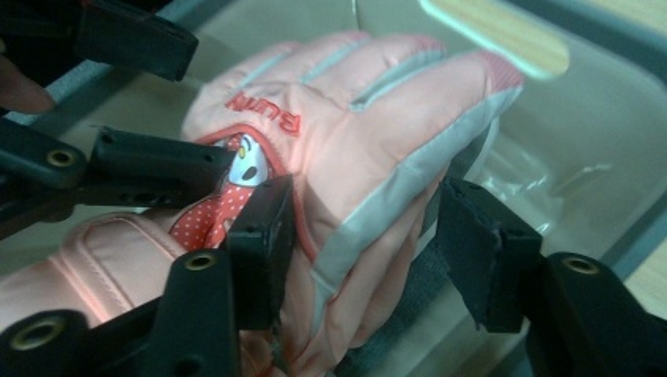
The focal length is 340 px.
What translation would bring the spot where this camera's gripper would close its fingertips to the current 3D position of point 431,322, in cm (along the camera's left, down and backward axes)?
(-4.1, 6.1, -5.8)

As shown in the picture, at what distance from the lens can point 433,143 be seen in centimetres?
8.8

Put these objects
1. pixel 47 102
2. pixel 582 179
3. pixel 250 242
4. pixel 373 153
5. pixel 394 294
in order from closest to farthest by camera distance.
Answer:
pixel 250 242
pixel 373 153
pixel 394 294
pixel 47 102
pixel 582 179

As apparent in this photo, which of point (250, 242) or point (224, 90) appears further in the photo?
point (224, 90)

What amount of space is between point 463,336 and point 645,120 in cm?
11.8

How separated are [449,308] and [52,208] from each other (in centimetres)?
16.5

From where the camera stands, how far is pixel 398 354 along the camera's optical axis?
168 mm

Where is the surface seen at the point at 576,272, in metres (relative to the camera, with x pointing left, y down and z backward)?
(-0.045, 0.016, -0.062)

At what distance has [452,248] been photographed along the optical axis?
0.09m

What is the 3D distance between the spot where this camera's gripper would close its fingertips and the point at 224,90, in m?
0.06

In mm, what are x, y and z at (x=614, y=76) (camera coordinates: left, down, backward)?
(-104, -42, -126)

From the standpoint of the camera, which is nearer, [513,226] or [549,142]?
[513,226]

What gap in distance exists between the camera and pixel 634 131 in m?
0.13

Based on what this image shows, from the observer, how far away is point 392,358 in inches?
6.60

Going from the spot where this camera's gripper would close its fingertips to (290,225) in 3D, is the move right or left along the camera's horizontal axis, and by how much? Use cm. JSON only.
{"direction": "left", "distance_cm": 1.9}

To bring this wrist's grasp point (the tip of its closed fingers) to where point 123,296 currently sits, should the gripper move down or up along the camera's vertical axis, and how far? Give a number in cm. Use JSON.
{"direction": "down", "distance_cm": 1.8}

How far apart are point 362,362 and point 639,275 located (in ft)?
0.46

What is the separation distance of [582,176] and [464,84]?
10.8 cm

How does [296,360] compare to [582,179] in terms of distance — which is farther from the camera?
[582,179]

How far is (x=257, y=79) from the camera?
117mm

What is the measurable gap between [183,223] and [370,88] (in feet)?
0.21

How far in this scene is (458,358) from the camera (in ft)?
0.54

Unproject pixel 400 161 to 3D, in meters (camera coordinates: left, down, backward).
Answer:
(-0.017, -0.007, -0.085)

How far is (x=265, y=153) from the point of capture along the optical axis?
0.299 feet

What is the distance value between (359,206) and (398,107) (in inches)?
1.14

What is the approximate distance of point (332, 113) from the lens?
9.2 cm

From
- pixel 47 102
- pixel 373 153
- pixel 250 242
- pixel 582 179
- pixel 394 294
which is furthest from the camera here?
pixel 582 179
